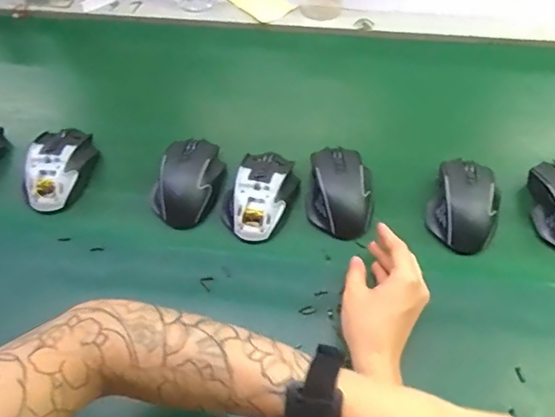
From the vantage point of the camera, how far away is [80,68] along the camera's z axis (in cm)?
81.2

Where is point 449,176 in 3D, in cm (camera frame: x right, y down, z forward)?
(19.1, -3.6, 58.2)

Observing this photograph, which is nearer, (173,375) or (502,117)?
(173,375)

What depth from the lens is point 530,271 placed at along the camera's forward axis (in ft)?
1.814

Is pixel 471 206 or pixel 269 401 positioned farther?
pixel 471 206

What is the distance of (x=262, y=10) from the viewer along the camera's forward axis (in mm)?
899

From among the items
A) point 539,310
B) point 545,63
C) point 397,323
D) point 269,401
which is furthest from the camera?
point 545,63

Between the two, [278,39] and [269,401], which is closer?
[269,401]

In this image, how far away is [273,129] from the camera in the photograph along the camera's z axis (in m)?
0.845

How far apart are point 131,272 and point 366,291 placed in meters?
0.254

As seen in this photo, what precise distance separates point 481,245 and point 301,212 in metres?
0.199

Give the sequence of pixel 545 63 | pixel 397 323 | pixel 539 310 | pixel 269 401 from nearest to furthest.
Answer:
pixel 269 401
pixel 397 323
pixel 539 310
pixel 545 63

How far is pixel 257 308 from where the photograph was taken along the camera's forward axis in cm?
53.0

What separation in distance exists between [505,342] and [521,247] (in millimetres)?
122

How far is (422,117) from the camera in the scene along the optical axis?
79.6 centimetres

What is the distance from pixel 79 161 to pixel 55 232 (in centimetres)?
9.0

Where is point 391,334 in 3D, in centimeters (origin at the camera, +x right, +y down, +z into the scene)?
(9.8, 10.8, 45.1)

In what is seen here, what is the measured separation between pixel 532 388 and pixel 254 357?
284 millimetres

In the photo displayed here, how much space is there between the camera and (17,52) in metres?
0.805

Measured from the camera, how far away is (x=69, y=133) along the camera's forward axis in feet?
2.135

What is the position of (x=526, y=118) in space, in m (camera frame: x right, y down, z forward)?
(0.358, -0.130, 0.756)

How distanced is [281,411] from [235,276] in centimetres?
22.8

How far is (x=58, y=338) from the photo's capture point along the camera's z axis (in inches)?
13.39
